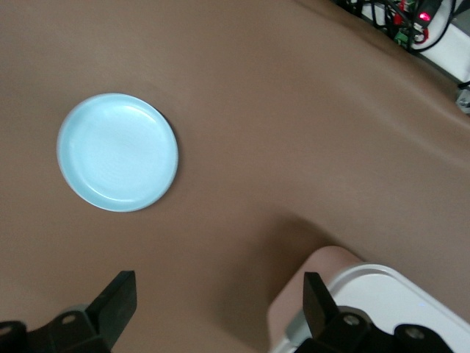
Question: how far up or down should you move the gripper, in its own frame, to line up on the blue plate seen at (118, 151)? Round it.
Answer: Go 8cm up.

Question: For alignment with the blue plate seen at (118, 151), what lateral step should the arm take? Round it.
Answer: For the blue plate seen at (118, 151): 18cm left.

